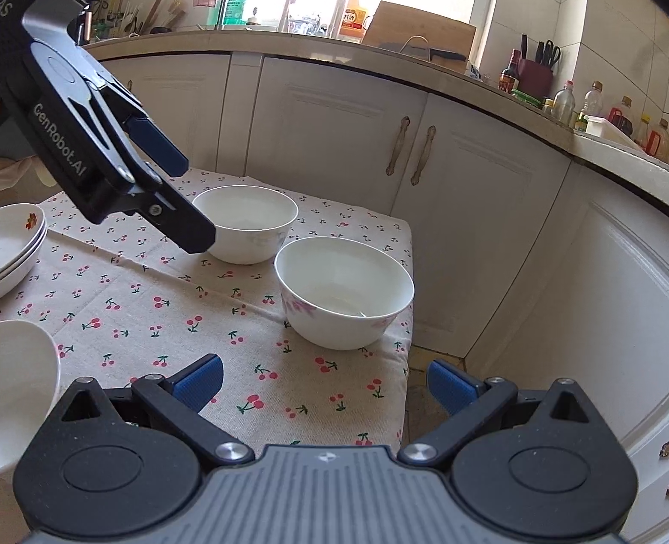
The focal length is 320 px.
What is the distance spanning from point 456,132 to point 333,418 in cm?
64.5

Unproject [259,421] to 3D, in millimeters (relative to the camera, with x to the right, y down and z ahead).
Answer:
(-48, 94, 183)

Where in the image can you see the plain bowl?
(248, 223)

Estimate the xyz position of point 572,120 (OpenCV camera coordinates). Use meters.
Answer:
(0.714, -0.461, 0.675)

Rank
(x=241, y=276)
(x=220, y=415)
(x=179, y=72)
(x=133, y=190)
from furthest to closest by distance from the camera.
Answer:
(x=179, y=72) > (x=241, y=276) > (x=220, y=415) > (x=133, y=190)

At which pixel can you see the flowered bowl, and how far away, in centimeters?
(344, 293), 30.7 centimeters

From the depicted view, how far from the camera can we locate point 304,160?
73.0 cm

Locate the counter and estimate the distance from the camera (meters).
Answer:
[466,81], 0.520 meters

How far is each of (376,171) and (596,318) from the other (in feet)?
1.845

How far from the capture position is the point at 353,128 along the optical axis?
26.45 inches

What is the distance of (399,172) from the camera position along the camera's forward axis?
70.0 centimetres

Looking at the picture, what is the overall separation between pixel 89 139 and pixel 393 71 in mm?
631

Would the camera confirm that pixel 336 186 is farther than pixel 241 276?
Yes

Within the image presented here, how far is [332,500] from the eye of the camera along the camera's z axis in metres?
0.039

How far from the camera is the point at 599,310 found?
1.348 ft

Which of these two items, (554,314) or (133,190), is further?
(554,314)

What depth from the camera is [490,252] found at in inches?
29.39

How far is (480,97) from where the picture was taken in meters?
0.531

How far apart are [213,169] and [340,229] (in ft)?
1.727

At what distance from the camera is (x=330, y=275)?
0.300m
